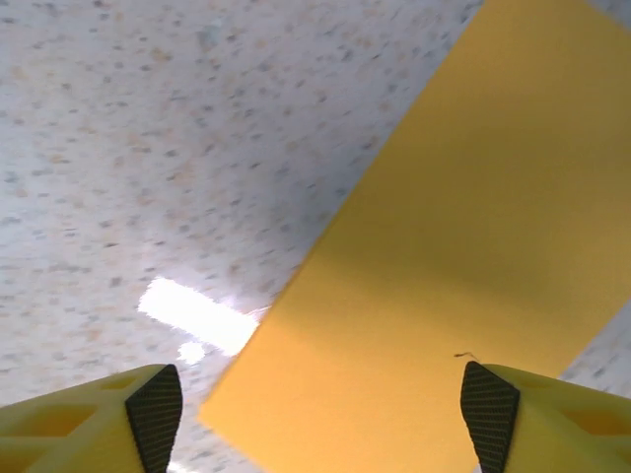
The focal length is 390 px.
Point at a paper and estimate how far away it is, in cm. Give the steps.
Location: (454, 226)
Edge pixels: (356, 186), (584, 347)
Apparent size = sqrt((584 - 356)^2 + (347 - 186)^2) = 279 px
Real size: about 9.7 cm
Distance = focal length * real size / apparent size = 390 * 9.7 / 279 = 13.6 cm
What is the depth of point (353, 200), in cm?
13.2
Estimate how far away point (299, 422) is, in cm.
14.8
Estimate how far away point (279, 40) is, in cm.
12.6
